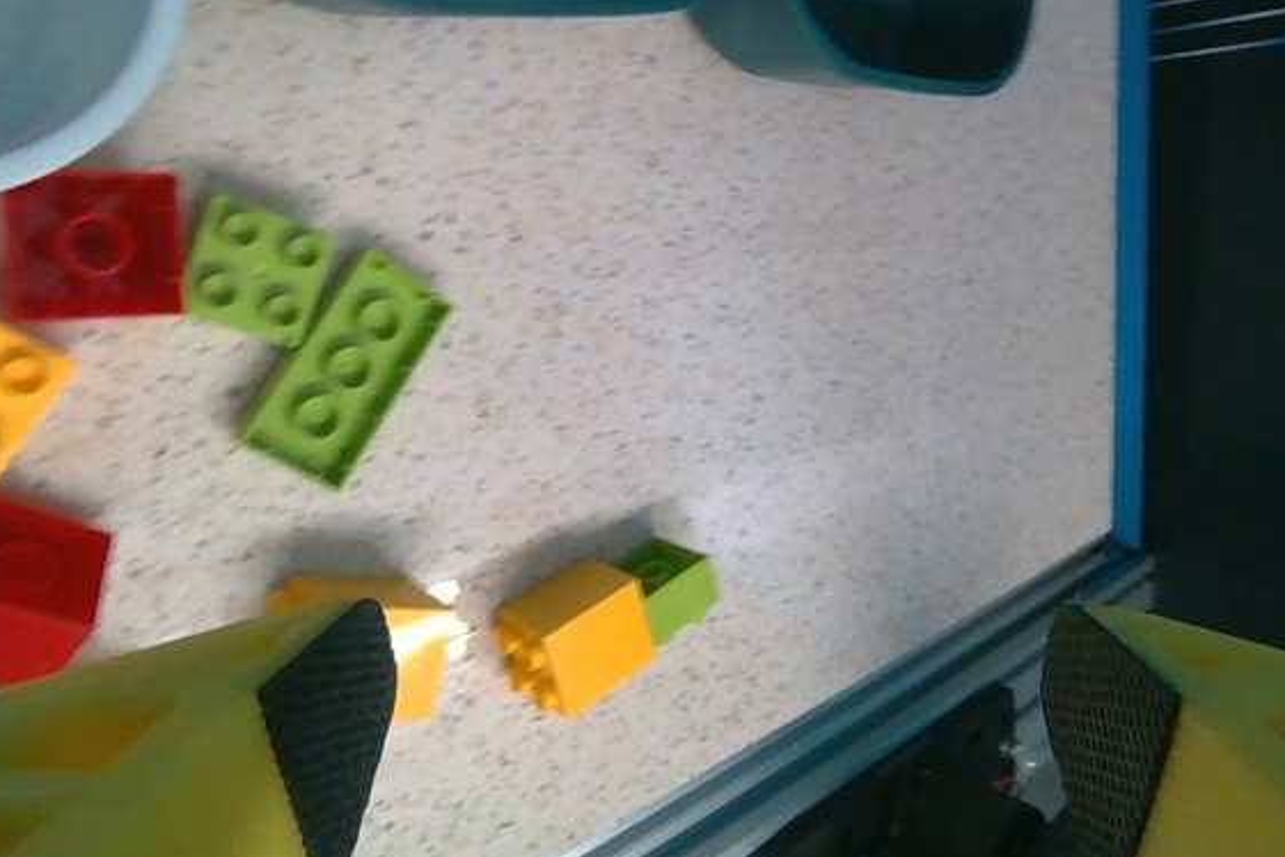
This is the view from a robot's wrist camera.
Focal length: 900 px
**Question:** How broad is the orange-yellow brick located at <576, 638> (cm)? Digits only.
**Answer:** 5.0

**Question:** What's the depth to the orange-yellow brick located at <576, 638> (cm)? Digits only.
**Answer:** 28.6

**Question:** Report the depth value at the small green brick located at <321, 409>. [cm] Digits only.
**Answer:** 25.0

